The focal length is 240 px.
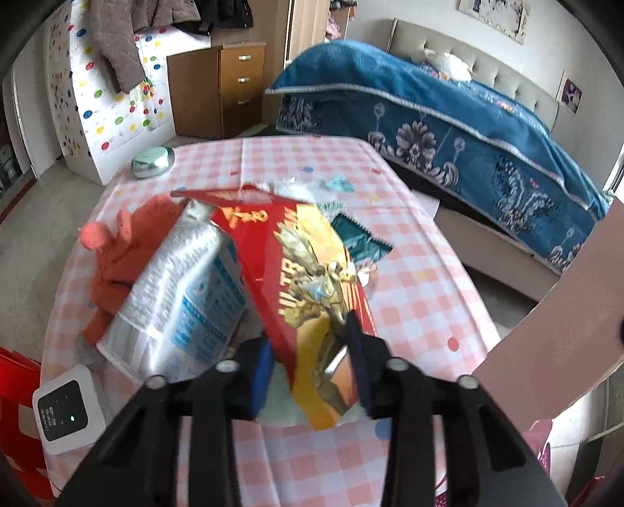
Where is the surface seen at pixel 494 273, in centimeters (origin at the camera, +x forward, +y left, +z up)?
(59.7, -57.9, -3.1)

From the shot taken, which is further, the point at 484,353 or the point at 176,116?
the point at 176,116

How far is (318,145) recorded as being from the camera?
0.343 m

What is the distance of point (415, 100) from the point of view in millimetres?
332

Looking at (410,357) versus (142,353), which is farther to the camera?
(410,357)

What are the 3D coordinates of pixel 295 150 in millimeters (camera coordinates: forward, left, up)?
(324, 23, 165)

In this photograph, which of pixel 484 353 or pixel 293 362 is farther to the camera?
pixel 484 353

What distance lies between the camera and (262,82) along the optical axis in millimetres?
1140

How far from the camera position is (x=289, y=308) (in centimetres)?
10.9

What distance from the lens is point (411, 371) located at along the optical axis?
7.1 centimetres

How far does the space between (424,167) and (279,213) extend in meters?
0.455

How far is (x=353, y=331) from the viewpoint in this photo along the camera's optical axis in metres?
0.100

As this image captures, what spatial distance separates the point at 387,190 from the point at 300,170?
4.43 inches

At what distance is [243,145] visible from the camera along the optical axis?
0.323 meters

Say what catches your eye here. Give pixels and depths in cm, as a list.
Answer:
- orange knitted glove (124,249): 13.1 cm
- teal torn wrapper (358,241): 17.3 cm
- pink checked tablecloth (421,296): 18.8 cm

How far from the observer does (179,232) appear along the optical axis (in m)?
0.104

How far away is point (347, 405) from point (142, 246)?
160 millimetres

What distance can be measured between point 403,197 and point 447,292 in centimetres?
14.0
